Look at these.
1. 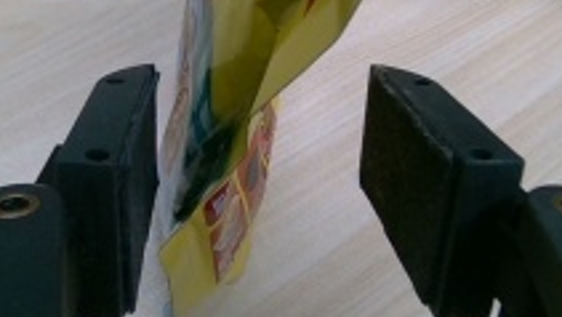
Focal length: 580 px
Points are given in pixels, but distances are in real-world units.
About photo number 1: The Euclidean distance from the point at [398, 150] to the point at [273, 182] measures 9 cm.
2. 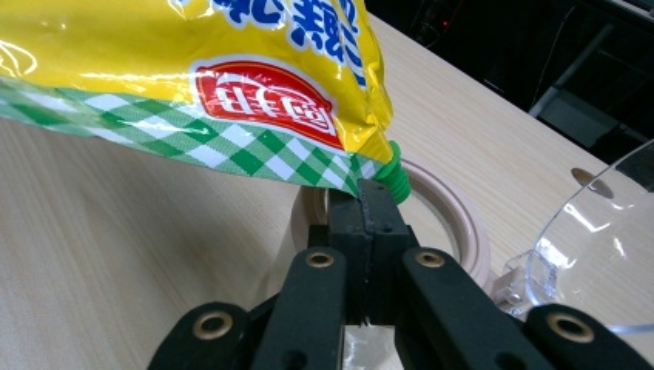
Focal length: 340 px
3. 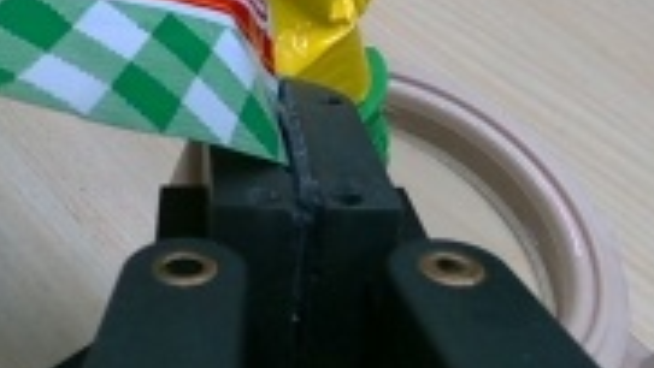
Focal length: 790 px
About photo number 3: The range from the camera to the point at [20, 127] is 24 cm.
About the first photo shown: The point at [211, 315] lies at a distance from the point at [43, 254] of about 10 cm.
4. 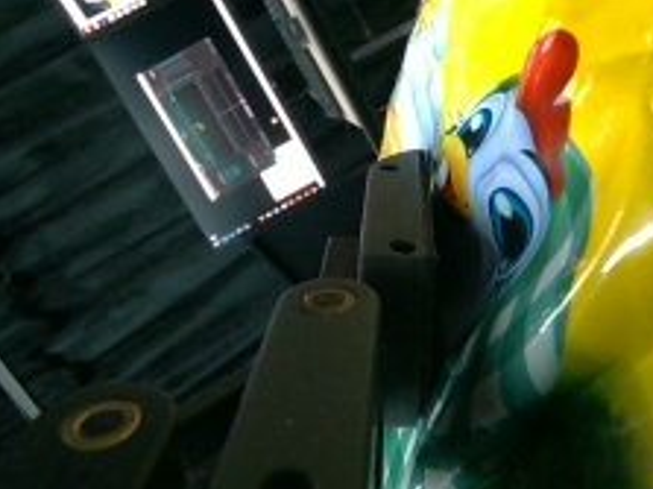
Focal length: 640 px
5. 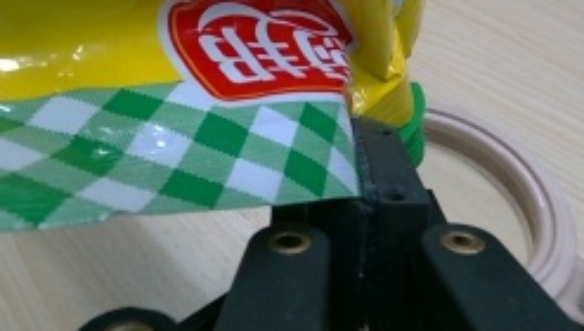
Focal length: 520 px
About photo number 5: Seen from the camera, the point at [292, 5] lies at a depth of 10 cm.
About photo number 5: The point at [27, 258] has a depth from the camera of 22 cm.
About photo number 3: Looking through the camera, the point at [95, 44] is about 8 cm away.
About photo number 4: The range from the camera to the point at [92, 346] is 253 cm.
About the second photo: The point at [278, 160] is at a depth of 8 cm.
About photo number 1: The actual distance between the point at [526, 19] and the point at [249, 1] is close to 22 cm.
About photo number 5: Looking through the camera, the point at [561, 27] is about 42 cm away.
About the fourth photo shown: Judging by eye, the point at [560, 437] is 7 cm from the camera.
